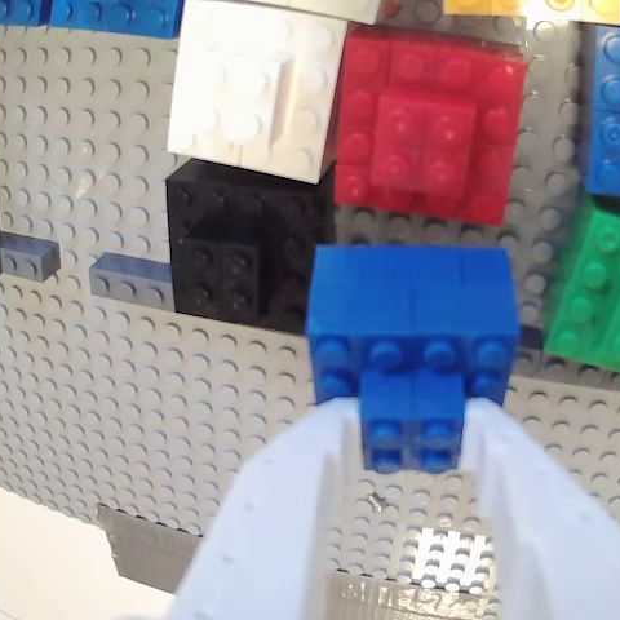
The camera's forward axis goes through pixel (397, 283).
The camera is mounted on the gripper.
quick one: x, y, z of the baseplate from the camera in millimetres? axes x right, y down, z forward. (-90, 28, 197)
